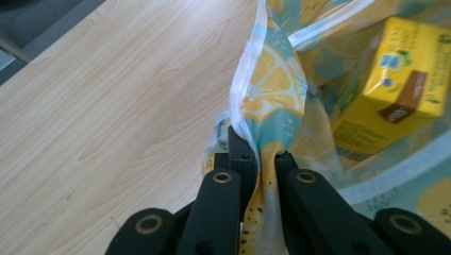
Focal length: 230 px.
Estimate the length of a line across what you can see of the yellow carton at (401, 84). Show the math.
Physical span ≈ 11.4 cm
Edge pixels: (357, 160), (436, 26)
Apparent span = √((436 − 357)² + (160 − 26)²) = 156 px
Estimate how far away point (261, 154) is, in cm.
9.1
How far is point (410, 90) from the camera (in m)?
0.130
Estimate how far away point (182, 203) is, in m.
0.229
